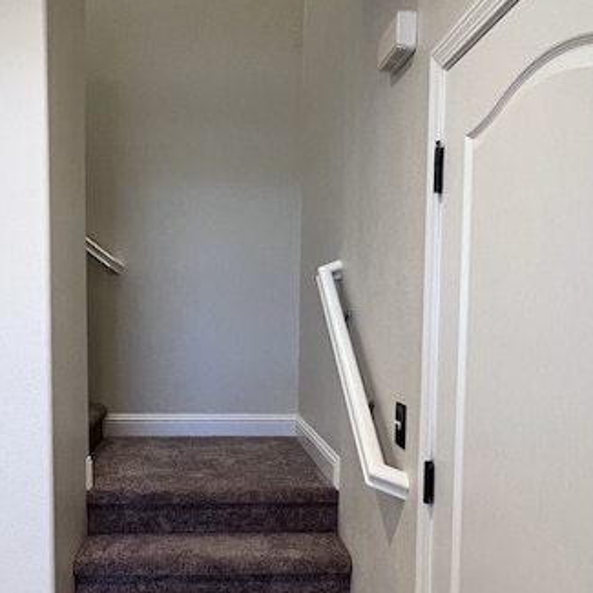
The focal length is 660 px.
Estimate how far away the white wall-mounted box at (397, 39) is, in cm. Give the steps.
Endpoints: (400, 10), (395, 74)
True span ≈ 16.8 cm
Apparent span = sqrt((400 - 395)^2 + (74 - 10)^2) = 64 px
Depth = focal length * true span / apparent span = 660 * 16.8 / 64 = 173.2 cm
